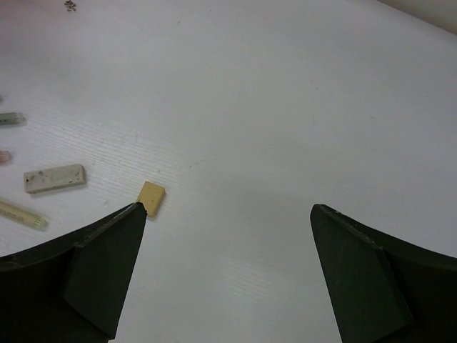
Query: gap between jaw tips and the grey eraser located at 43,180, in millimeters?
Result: 222 mm.
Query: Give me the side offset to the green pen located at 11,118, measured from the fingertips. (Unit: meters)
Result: Left by 0.228 m.
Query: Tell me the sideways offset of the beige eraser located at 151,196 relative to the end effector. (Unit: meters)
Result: Left by 0.077 m.
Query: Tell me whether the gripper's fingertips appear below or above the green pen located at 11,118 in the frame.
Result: Below.
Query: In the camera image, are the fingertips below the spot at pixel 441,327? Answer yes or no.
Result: No.
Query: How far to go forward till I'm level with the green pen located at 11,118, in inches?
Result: 5.9 in.
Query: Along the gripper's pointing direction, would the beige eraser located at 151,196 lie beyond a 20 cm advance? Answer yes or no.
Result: No.
